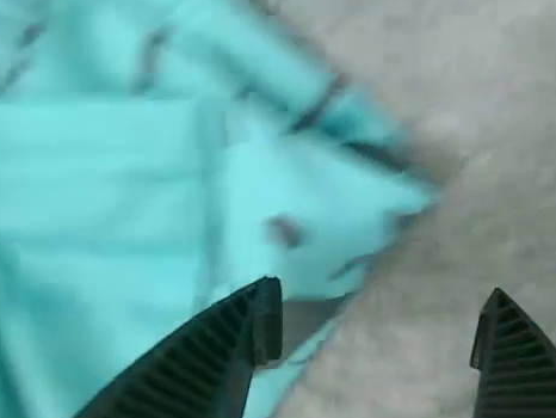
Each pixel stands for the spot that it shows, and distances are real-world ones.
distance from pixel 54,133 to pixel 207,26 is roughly 51 millimetres
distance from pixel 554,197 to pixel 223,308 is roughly 108 millimetres
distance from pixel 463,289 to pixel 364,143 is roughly 57 millimetres
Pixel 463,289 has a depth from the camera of 167 millimetres.
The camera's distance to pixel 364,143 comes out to 155 millimetres.
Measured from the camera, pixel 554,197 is 159 millimetres away.
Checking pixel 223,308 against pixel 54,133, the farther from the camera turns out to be pixel 54,133.
